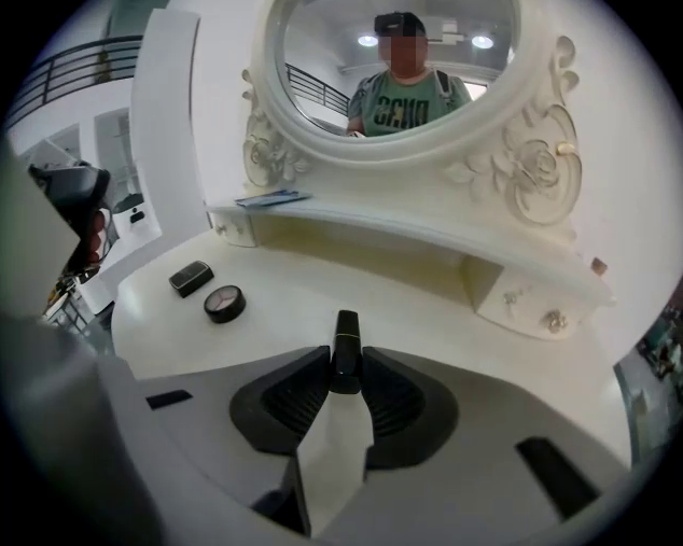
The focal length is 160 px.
Input: How far is the point at (464,302) located from the shelf seen at (429,237)? Tell me briefly.
Output: As the crow flies, the point at (464,302) to the shelf seen at (429,237) is 116 mm.
Input: How far is the point at (473,363) located from the point at (270,246)? Tell me briefly.
Output: As the crow flies, the point at (473,363) to the point at (270,246) is 370 mm.
Input: How far is the point at (462,282) located from the point at (324,233)? Tell me briefly.
Output: As the crow flies, the point at (462,282) to the point at (324,233) is 265 mm.
Input: How far is the point at (318,237) located from the point at (410,124)? Tell me briefly.
Output: As the crow flies, the point at (318,237) to the point at (410,124) is 269 mm.
